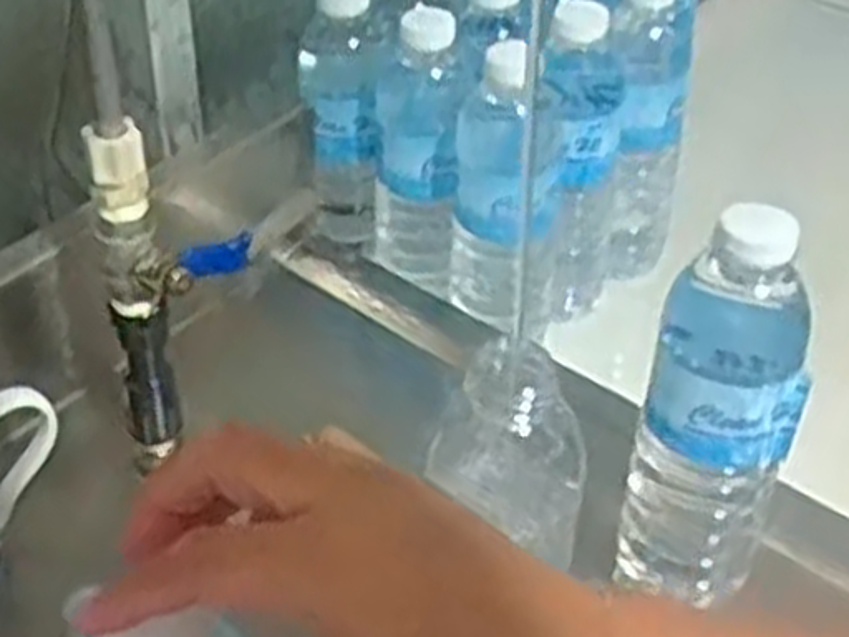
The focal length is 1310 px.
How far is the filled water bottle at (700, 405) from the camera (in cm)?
57.2
